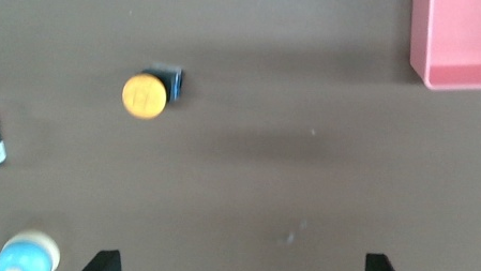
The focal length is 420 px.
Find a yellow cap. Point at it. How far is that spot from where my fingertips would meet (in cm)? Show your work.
Where the fingertips would meet: pixel (247, 264), depth ≈ 16.4 cm
Yellow cap: pixel (145, 95), depth ≈ 36.8 cm
Forward = object depth - fingertip depth = 36.8 - 16.4 = 20.4 cm
Right of the fingertips ≈ -10.4 cm
Down from the fingertips ≈ -7.5 cm
Total distance = sqrt(forward^2 + right^2 + down^2) = sqrt(20.4^2 + (-10.4)^2 + (-7.5)^2) = 24.1 cm
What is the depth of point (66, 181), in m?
0.48
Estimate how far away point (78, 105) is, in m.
0.45
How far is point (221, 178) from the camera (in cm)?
47.4
